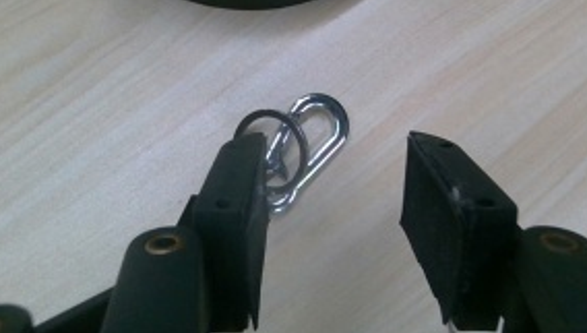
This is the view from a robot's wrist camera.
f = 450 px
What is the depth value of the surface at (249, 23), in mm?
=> 171 mm
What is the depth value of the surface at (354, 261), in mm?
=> 164 mm
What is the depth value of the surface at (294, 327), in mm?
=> 160 mm
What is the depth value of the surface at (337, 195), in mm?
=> 167 mm
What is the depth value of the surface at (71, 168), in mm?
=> 160 mm
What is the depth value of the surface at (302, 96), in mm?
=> 170 mm
